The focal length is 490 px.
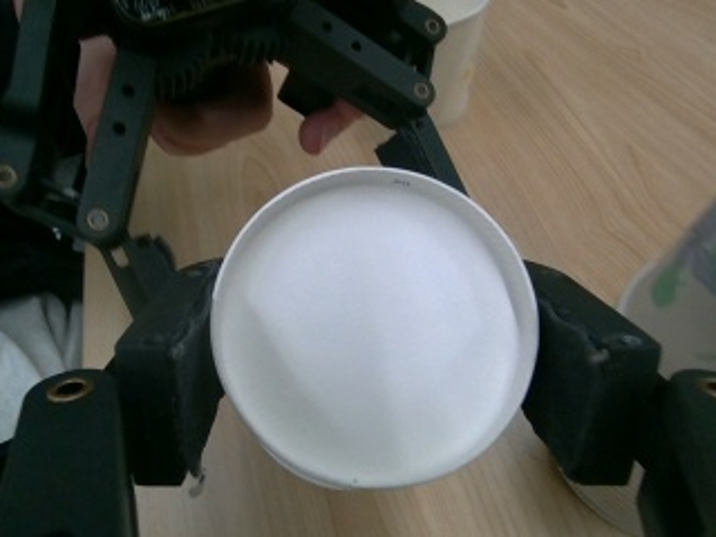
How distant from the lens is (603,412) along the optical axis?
0.072 meters

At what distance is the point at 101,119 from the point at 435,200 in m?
0.086

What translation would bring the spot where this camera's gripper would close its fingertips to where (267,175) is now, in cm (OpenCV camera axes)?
(-6.4, -7.1, 22.3)

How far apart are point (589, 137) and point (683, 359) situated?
0.779 feet

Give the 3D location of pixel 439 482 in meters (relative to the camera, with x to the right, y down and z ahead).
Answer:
(0.035, 0.093, 0.214)

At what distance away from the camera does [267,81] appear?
17.1 centimetres

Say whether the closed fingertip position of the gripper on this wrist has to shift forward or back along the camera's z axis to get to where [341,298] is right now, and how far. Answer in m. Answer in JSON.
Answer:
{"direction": "back", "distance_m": 0.032}

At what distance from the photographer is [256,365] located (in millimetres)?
79

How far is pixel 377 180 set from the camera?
0.272ft

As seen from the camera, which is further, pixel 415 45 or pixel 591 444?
pixel 415 45

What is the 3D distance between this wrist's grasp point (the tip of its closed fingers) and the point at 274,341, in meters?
0.037

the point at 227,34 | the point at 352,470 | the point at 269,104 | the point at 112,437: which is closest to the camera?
the point at 112,437

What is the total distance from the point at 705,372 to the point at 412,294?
0.042 meters

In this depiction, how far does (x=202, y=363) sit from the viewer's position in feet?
0.250

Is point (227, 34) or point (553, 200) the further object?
point (553, 200)

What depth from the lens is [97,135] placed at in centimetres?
11.5

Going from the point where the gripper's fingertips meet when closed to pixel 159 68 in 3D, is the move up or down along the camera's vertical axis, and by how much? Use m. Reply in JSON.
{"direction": "up", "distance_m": 0.060}

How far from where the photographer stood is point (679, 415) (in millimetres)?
64

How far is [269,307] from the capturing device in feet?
0.264

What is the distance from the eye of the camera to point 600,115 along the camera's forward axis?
0.325 metres

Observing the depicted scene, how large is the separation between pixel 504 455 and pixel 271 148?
249 mm

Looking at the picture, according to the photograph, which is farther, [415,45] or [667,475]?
[415,45]

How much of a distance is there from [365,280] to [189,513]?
19.2 cm

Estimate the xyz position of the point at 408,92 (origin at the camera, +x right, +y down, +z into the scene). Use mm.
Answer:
(14, -51, 143)

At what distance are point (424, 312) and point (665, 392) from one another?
0.035 meters

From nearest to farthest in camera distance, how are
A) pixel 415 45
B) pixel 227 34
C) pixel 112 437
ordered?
1. pixel 112 437
2. pixel 227 34
3. pixel 415 45

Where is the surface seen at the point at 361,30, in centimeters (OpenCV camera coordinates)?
(0.1, -7.5, 15.3)
